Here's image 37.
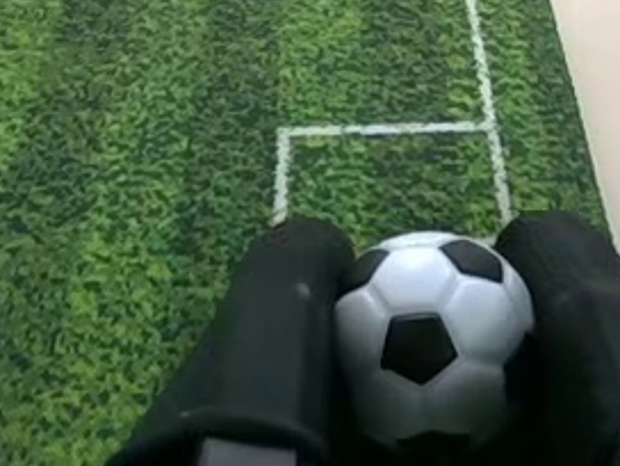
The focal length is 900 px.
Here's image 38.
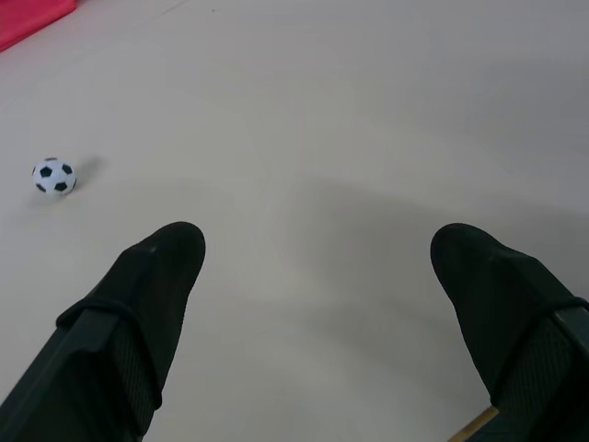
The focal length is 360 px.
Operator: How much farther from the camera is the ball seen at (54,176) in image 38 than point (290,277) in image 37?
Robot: 146 mm.
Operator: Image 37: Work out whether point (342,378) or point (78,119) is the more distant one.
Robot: Point (78,119).
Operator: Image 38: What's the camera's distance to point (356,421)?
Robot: About 106 mm.
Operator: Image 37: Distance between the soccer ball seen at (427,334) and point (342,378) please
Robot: About 10 mm.
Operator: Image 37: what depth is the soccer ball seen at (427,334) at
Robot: About 79 mm.
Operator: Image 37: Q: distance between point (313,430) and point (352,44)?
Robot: About 85 mm.
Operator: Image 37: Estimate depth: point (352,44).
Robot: About 136 mm.
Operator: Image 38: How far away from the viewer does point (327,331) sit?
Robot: About 126 mm.
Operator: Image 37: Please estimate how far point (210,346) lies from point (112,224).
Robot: About 49 mm.
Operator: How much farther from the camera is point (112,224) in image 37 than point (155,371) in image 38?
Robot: 49 mm.
